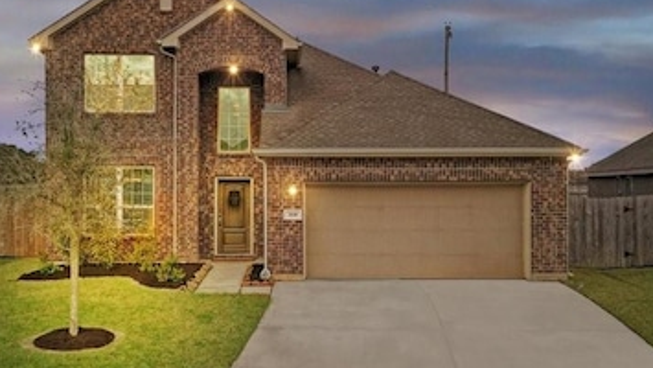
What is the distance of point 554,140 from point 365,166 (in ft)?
14.4

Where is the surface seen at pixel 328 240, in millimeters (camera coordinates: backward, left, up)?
(-15458, -34, -1307)

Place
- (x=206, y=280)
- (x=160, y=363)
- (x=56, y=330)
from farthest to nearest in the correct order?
(x=206, y=280) > (x=56, y=330) > (x=160, y=363)

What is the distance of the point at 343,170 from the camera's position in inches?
602

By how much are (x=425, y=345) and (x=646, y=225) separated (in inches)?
411

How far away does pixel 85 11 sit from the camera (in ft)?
56.5

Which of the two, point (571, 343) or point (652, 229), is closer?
point (571, 343)

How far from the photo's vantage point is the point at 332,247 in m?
15.5

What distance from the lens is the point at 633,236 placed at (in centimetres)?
1765

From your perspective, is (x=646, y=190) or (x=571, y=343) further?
(x=646, y=190)

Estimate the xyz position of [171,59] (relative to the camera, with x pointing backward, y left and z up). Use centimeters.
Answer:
(-1746, 411, 329)

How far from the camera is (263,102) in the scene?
17.7 metres

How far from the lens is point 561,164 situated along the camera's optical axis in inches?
603

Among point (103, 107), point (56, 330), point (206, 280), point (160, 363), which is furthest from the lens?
point (103, 107)

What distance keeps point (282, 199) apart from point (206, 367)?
6.80 m

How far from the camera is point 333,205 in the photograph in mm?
15495

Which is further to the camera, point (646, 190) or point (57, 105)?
point (646, 190)

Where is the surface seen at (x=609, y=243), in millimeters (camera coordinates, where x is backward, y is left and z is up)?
(-17520, -7385, -1560)

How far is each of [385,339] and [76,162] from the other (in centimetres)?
548

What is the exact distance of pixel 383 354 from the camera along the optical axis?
31.4 ft

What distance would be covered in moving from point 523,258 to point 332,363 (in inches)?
303

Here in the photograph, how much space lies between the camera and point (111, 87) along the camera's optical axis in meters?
17.5

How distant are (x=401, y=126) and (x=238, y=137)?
4.51 meters
